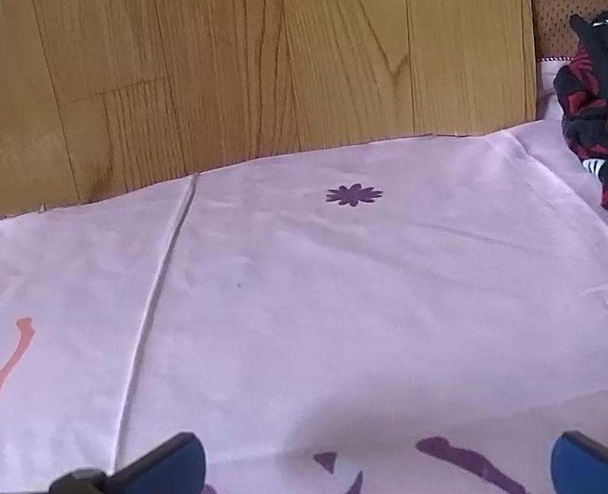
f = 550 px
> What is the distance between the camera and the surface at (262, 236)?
It's 32 centimeters away.
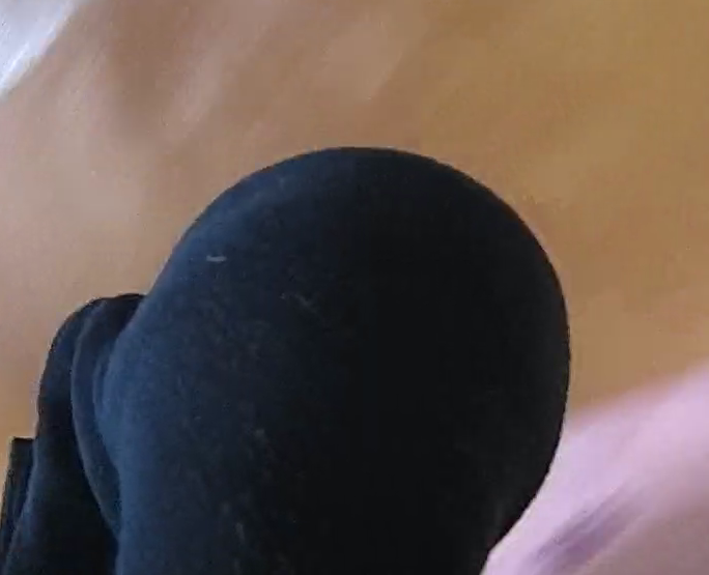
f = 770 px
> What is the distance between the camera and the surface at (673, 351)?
It's 24 centimeters away.
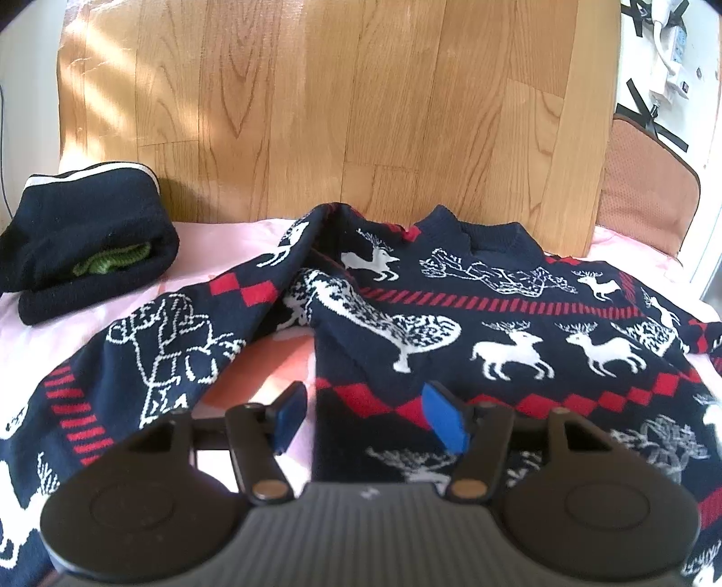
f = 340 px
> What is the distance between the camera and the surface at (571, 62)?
It's 30 centimeters away.
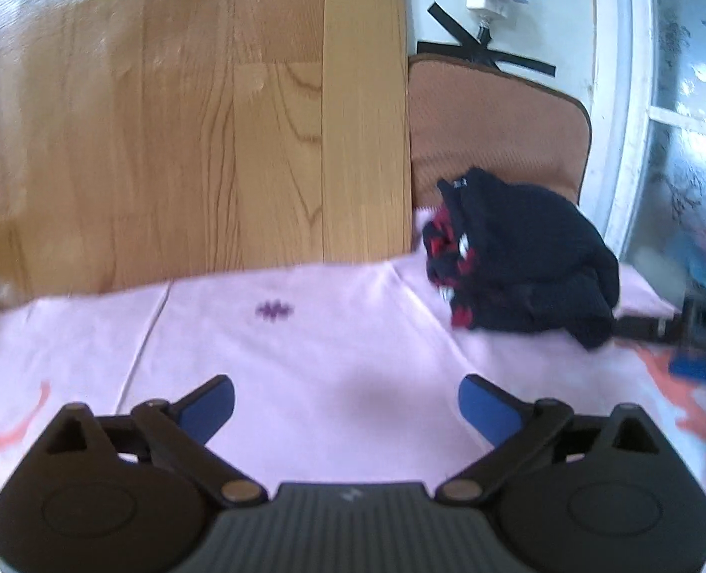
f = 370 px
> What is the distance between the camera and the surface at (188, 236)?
It's 37 centimeters away.
